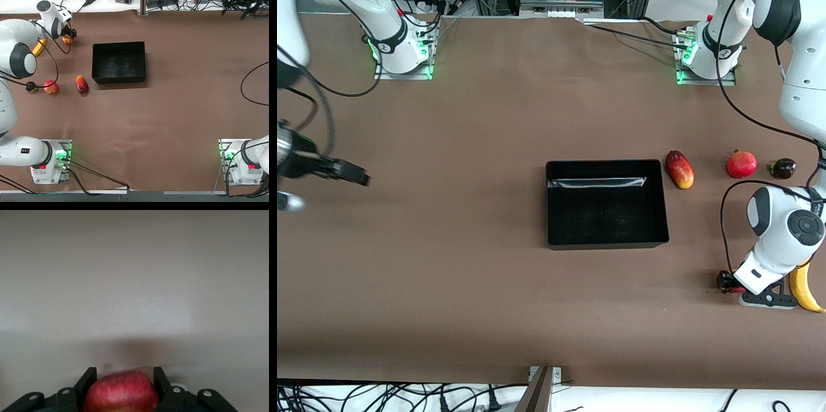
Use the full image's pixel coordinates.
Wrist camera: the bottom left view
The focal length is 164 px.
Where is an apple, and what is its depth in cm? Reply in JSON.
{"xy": [120, 392], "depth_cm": 11.8}
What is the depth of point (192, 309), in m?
0.18
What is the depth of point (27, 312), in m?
0.19
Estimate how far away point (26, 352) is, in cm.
18.4
